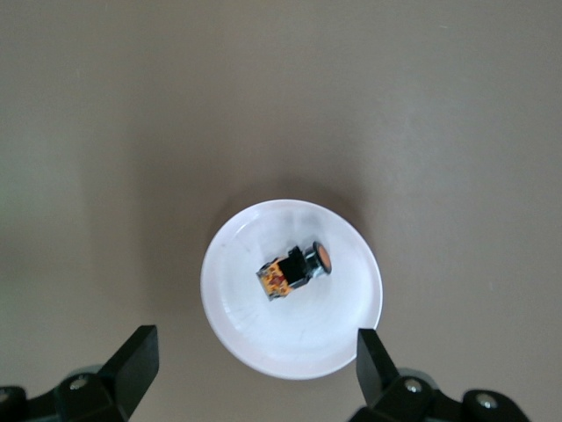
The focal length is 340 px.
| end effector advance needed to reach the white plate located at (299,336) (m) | 0.184 |
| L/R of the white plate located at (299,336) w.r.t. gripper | right |
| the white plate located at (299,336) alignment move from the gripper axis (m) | 0.030 to the right and 0.093 down |
